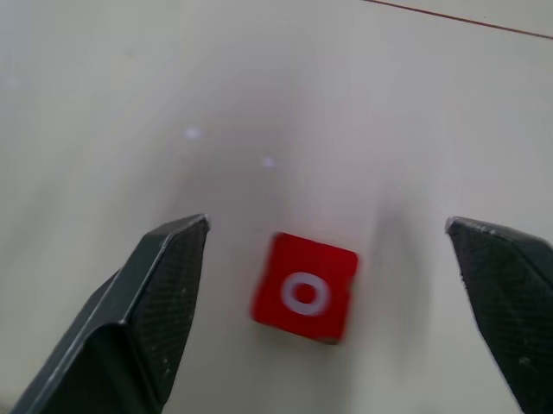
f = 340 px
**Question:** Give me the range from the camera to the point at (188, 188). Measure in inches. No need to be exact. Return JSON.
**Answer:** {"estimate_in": 5}

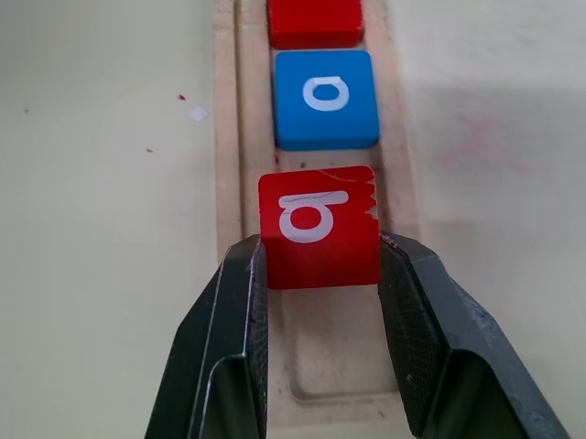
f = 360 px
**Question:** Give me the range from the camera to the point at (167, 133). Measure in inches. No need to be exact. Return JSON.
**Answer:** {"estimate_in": 5}

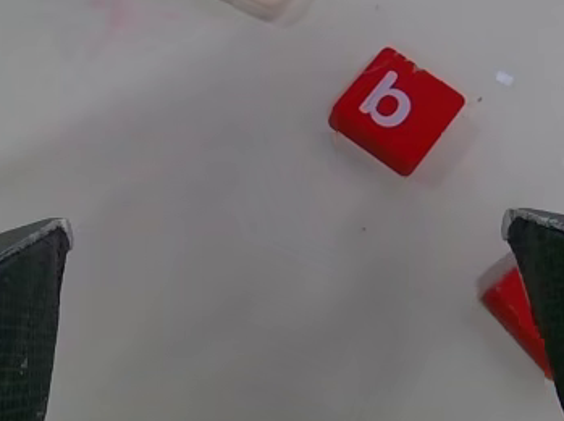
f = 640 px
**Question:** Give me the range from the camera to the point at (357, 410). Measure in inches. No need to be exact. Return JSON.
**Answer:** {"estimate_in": 6}

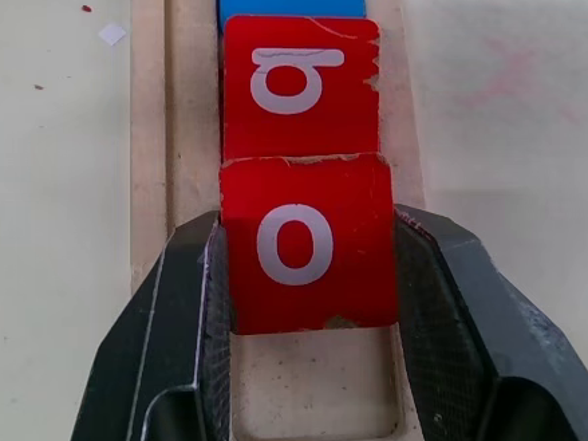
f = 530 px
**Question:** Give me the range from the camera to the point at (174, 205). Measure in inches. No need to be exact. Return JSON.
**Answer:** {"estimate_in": 4}

